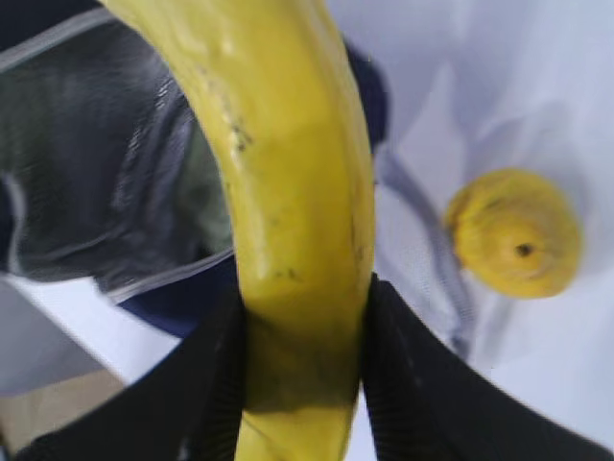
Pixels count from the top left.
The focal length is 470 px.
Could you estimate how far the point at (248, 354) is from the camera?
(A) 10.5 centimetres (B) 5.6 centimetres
A

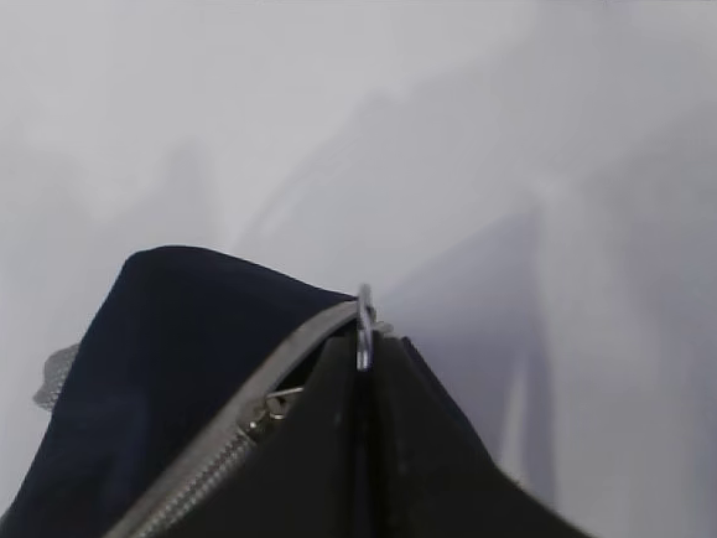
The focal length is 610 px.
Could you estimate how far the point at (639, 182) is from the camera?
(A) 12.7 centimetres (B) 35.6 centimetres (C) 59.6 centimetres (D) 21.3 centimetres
B

